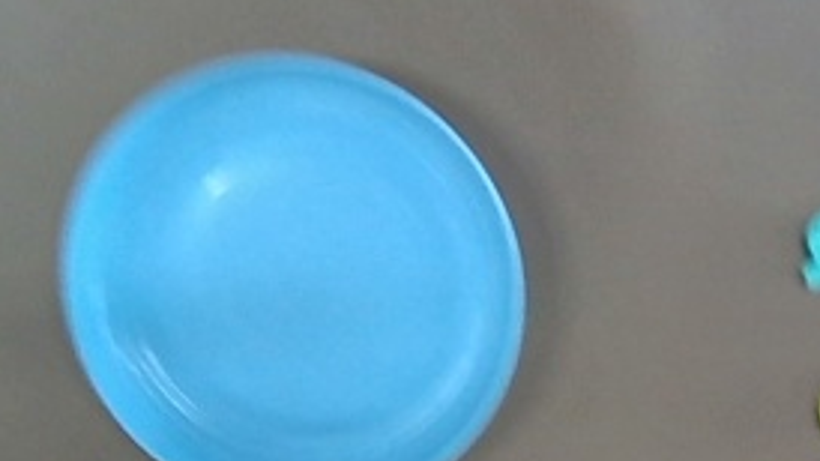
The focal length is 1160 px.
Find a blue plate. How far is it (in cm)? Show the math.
Pixel: (294, 270)
Edge pixels: (64, 284), (522, 284)
Apparent span = 522 - 64 = 458 px
Actual span ≈ 19.7 cm
Depth = focal length * actual span / apparent span = 1160 * 19.7 / 458 = 49.9 cm
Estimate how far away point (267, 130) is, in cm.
49.8
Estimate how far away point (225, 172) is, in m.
0.50
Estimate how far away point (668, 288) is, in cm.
51.7
